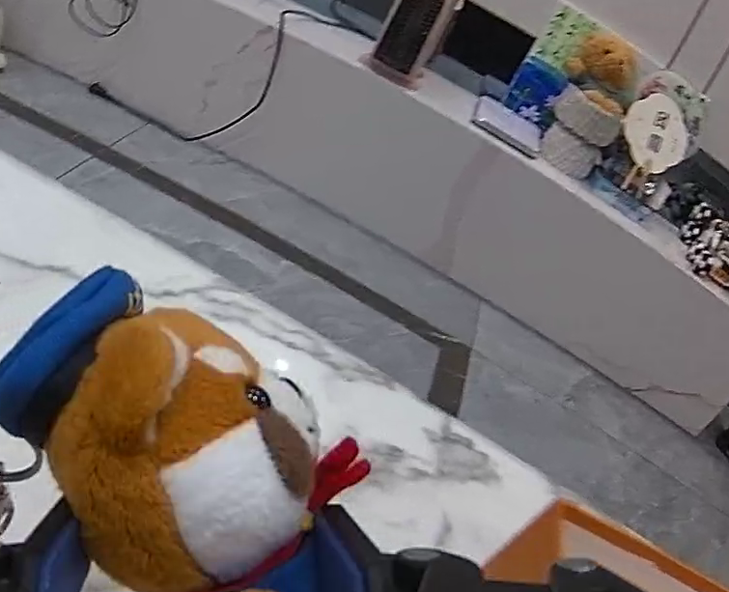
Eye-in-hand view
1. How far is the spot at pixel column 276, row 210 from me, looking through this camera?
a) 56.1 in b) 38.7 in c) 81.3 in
a
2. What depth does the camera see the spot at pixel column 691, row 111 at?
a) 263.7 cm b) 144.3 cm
b
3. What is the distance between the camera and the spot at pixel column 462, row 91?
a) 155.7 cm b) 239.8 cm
a
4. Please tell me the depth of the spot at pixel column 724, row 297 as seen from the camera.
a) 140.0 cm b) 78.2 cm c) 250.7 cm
a
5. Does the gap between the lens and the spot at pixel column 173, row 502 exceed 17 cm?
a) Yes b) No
b
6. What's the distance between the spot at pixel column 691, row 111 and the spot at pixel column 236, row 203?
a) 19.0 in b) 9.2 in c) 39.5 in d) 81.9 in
c
